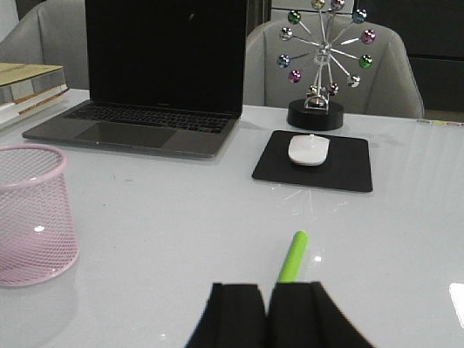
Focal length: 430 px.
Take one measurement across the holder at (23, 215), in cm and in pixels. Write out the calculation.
Physical span: about 12.7 cm
Opposite edges: (30, 145), (30, 284)
Span in the image = 284 - 145 = 139 px
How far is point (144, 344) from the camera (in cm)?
32.5
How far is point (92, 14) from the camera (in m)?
0.791
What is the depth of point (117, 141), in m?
0.655
